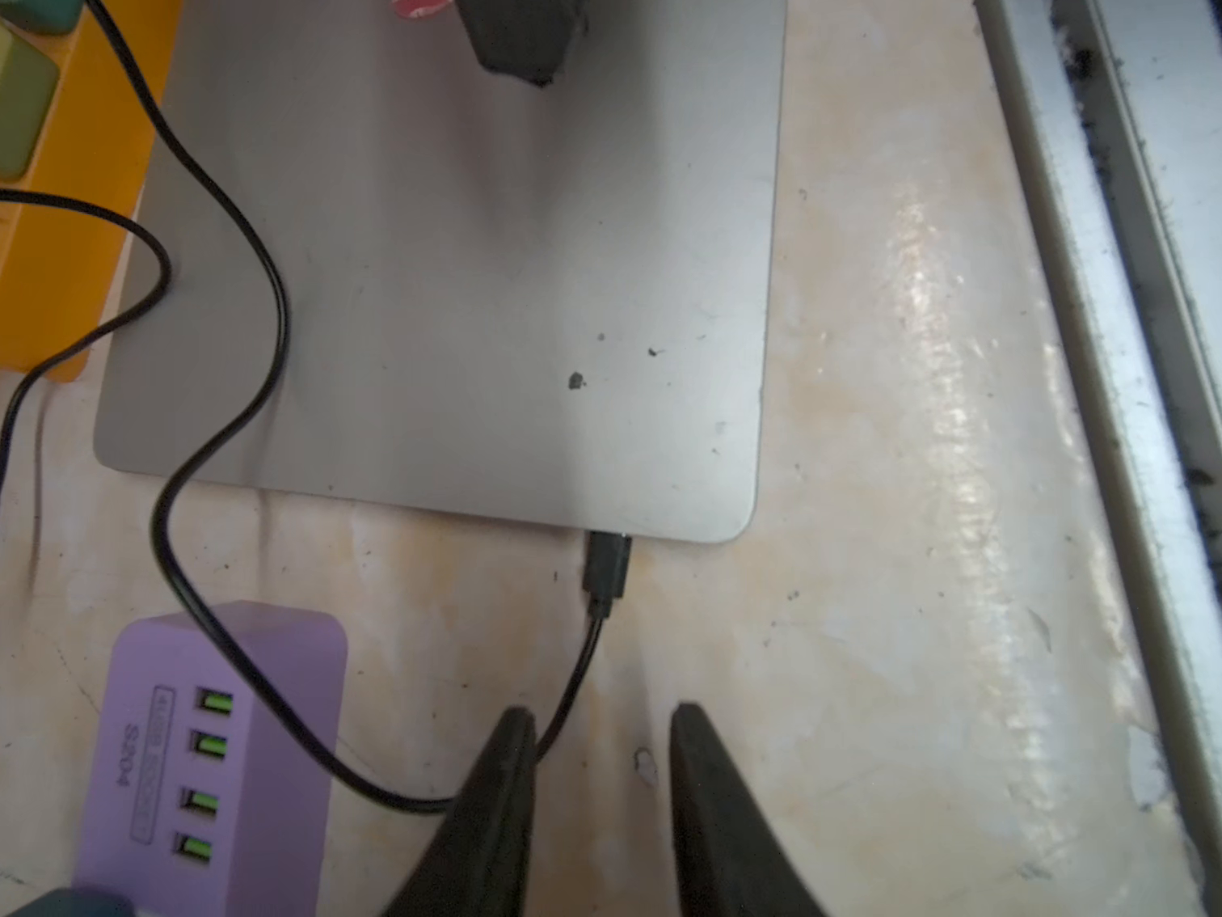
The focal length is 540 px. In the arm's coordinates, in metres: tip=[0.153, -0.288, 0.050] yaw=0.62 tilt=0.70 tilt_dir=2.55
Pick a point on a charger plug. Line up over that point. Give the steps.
Charger plug: at (607, 573)
Spot straight below the gripper: (644, 672)
Offset right in the image ~ -0.007 m
Offset up in the image ~ 0.022 m
Image right, in the arm's axes = (cos(yaw), sin(yaw)) = (cos(0.62), sin(0.62)) = (0.814, 0.581)
Image up, in the arm's axes = (-sin(yaw), cos(yaw)) = (-0.581, 0.814)
Move = offset right * image right + offset up * image up = -0.007 * (0.814, 0.581) + 0.022 * (-0.581, 0.814) = (-0.018, 0.014) m
Goal = tip + move = (0.153, -0.288) + (-0.018, 0.014) = (0.135, -0.274) m
Distance to move = sqrt((-0.018)**2 + 0.014**2) = 0.023 m
Lined up to begin with (within 0.02 m)? 0.023 >= 0.02, so no
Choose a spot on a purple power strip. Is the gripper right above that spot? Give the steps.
Purple power strip: at (217, 754)
Spot straight below the gripper: (644, 672)
Offset right in the image ~ -0.100 m
Offset up in the image ~ -0.018 m
Image right, in the arm's axes = (cos(yaw), sin(yaw)) = (cos(0.62), sin(0.62)) = (0.814, 0.581)
Image up, in the arm's axes = (-sin(yaw), cos(yaw)) = (-0.581, 0.814)
Move = offset right * image right + offset up * image up = -0.100 * (0.814, 0.581) + (-0.018) * (-0.581, 0.814) = (-0.071, -0.073) m
Goal = tip + move = (0.153, -0.288) + (-0.071, -0.073) = (0.082, -0.361) m
Distance to move = sqrt((-0.071)**2 + (-0.073)**2) = 0.102 m
Lined up (within 0.02 m)? 0.102 >= 0.02, so no
